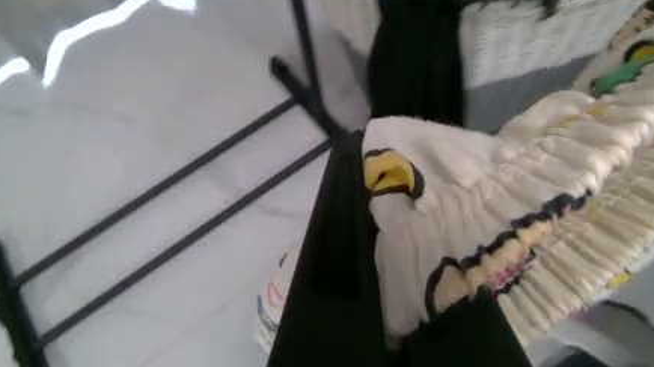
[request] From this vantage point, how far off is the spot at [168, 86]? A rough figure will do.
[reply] 1.16 m.
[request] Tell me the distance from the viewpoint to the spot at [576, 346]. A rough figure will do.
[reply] 0.59 m.
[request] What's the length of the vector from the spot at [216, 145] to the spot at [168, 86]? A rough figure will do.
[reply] 0.22 m.
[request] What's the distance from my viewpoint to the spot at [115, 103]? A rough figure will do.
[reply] 1.15 m.
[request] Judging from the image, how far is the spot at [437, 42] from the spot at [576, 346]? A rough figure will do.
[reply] 0.40 m.
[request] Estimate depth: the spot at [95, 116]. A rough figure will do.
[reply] 1.14 m.
